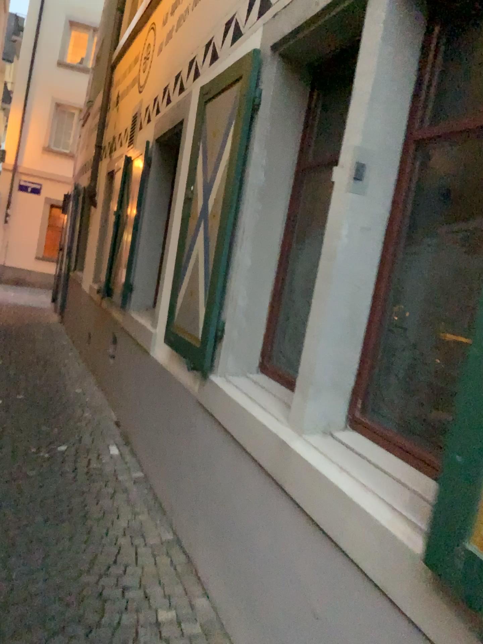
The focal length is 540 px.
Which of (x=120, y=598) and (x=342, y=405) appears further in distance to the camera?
(x=120, y=598)

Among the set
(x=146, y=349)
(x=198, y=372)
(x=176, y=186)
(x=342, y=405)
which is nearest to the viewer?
(x=342, y=405)

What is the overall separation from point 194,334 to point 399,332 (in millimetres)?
1318

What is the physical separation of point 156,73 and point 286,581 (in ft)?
15.2

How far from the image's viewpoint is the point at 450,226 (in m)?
1.63

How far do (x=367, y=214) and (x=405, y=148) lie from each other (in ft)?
0.82

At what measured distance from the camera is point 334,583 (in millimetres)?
1439

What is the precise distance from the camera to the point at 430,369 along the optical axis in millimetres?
1627

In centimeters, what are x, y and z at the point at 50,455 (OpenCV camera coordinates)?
(-127, 94, 358)

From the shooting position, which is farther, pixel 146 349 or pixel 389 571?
pixel 146 349

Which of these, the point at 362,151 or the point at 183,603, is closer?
the point at 362,151

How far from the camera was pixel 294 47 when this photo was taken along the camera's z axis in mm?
2330

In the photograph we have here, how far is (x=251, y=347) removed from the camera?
256 centimetres

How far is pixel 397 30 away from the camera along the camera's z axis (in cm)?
169

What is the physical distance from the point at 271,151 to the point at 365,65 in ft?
2.70

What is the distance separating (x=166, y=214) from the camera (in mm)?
4191

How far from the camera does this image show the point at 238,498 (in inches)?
83.0

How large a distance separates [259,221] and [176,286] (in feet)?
2.75

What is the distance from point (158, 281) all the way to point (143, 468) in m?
1.58

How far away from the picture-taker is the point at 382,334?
1.84 meters

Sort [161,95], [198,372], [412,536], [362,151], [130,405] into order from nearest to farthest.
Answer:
[412,536]
[362,151]
[198,372]
[130,405]
[161,95]

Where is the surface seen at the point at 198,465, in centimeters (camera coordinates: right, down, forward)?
(-20, 72, 259)

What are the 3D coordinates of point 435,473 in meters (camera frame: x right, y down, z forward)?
(0.51, 0.42, 1.42)
